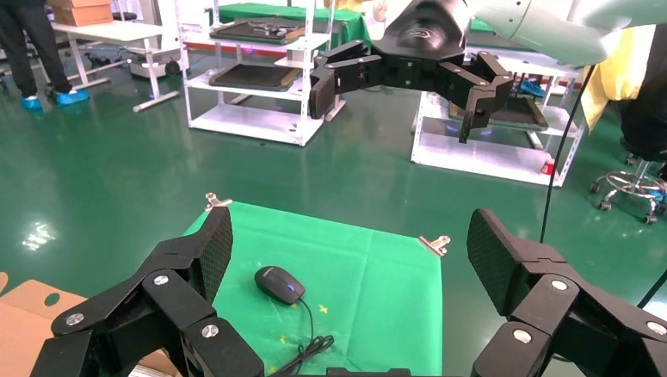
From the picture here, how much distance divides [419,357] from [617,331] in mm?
581

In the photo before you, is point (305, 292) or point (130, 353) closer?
point (130, 353)

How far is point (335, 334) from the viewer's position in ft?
2.114

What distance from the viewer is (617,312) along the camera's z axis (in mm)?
96

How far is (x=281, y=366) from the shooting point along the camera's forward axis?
1.936 ft

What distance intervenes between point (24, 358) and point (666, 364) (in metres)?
0.778

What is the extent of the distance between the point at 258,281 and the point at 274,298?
4.5 centimetres

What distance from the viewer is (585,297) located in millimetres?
104

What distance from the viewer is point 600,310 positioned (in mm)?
99

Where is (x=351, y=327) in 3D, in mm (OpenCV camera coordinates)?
(32, 248, 660)

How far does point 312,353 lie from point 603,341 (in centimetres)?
57.3

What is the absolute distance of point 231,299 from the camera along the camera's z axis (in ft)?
2.278

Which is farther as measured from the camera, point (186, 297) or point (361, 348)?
point (361, 348)

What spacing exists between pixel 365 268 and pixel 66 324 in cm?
72.1

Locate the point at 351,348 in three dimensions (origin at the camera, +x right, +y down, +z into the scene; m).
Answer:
(0.030, 0.270, 0.624)

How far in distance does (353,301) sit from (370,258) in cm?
12.5

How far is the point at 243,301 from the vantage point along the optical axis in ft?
2.268

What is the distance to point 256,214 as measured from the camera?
3.008 feet

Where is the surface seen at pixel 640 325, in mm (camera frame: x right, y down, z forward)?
(75, 34, 91)

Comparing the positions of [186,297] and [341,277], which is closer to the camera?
[186,297]

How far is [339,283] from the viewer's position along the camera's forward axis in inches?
29.29
